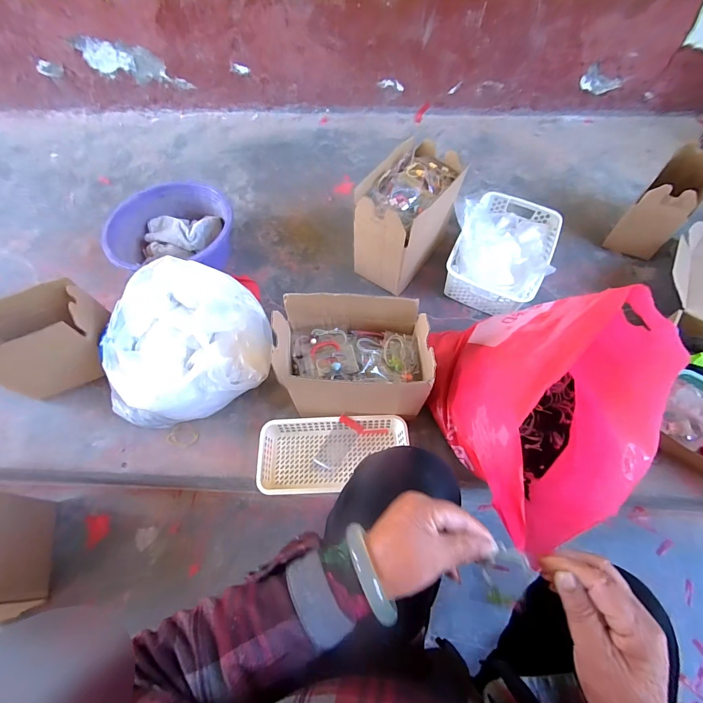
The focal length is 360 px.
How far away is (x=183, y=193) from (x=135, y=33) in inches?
23.42

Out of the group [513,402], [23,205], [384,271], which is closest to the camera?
[513,402]

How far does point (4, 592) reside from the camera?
0.659 meters

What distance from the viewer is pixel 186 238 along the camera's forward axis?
2.752ft

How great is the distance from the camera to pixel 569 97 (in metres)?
1.171

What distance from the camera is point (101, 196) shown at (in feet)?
3.430

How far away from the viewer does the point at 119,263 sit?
2.626 ft

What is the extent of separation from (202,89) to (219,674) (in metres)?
1.464

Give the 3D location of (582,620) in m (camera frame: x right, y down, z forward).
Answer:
(0.173, 0.201, 0.266)

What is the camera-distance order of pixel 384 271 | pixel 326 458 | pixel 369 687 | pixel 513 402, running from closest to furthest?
pixel 369 687 < pixel 513 402 < pixel 326 458 < pixel 384 271

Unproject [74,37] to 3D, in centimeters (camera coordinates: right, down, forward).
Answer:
(-82.4, -93.5, 105.6)

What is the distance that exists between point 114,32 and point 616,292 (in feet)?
4.848

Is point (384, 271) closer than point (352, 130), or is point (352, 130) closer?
point (384, 271)

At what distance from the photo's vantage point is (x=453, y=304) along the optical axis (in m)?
0.831

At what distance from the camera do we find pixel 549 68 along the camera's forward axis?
1.112 m

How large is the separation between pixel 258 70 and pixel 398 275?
35.03 inches

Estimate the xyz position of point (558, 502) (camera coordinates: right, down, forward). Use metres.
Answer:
(0.302, 0.221, 0.519)

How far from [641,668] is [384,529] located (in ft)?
0.628

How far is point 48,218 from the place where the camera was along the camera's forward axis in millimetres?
995

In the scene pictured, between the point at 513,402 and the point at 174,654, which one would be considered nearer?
the point at 174,654

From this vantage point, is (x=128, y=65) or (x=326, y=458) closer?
(x=326, y=458)

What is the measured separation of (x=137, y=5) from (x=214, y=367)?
112.2 centimetres

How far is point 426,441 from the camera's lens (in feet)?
2.265
